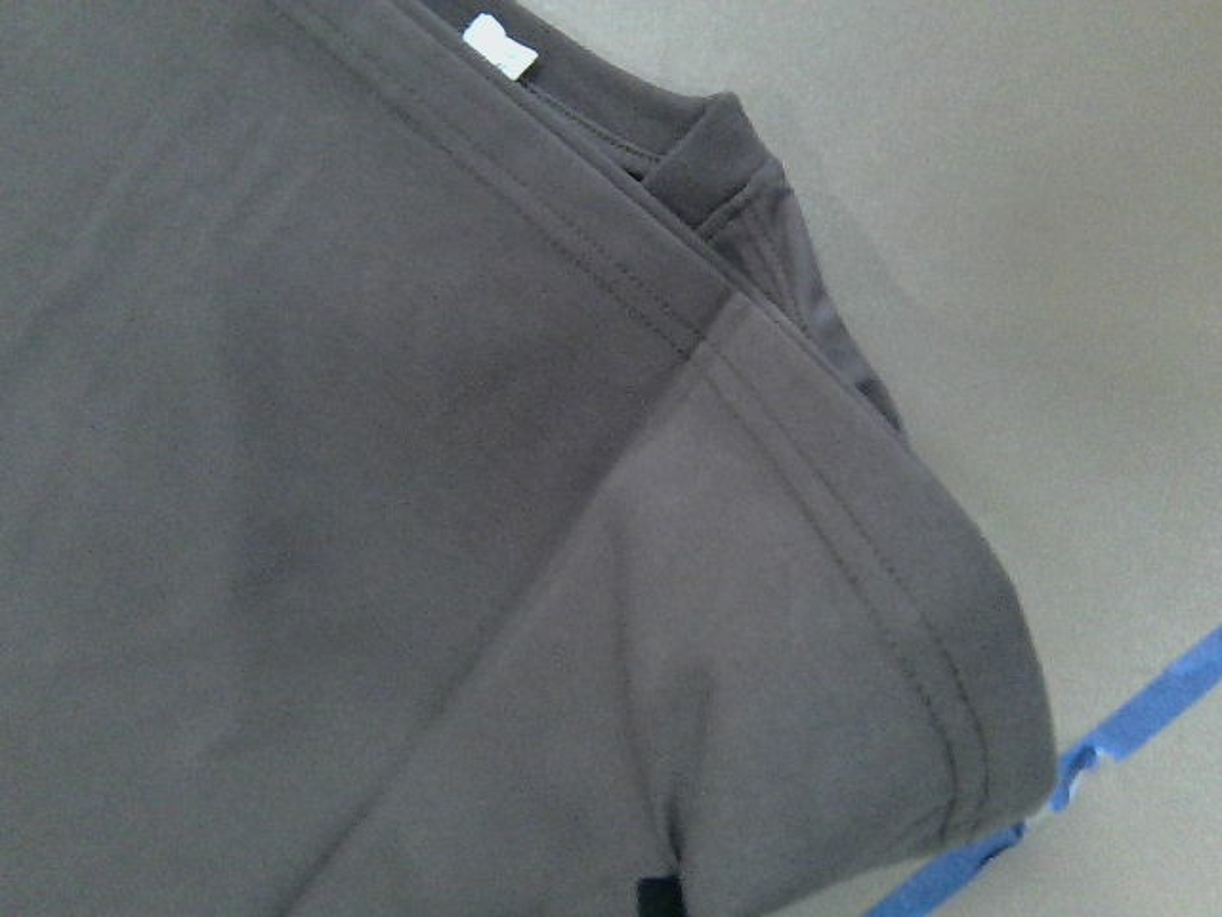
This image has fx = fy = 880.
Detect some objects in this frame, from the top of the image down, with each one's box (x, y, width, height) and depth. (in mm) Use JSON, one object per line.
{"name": "gray t-shirt", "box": [0, 0, 1054, 917], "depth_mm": 227}
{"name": "blue tape", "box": [865, 627, 357, 290], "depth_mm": 205}

